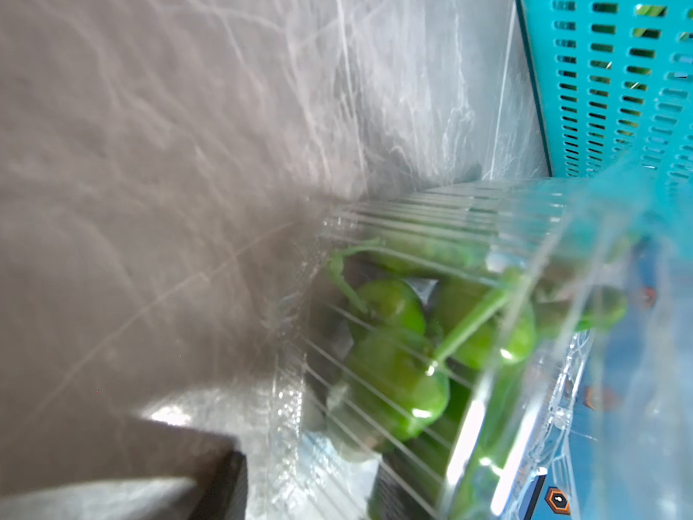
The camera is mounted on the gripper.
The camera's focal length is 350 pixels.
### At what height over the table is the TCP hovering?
1.6 cm

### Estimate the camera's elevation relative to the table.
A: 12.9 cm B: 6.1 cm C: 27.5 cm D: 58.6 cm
B

